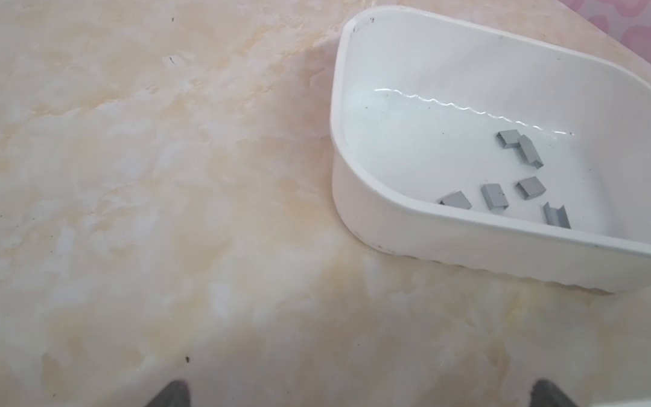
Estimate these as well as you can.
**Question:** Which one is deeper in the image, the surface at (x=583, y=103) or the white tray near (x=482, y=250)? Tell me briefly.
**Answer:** The surface at (x=583, y=103) is further.

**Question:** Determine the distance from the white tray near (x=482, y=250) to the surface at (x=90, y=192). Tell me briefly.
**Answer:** I get 0.218 m.

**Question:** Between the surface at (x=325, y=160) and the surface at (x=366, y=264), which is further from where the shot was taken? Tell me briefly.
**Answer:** The surface at (x=325, y=160), I'd say.

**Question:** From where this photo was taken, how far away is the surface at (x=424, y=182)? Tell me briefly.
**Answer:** 0.276 m.

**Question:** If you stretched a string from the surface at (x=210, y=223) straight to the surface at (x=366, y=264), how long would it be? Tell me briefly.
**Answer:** Approximately 0.092 m.

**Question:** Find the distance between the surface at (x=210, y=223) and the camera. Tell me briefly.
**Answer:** The depth is 0.237 m.

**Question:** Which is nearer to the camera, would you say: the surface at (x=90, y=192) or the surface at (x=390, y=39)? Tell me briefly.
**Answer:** The surface at (x=90, y=192) is in front.

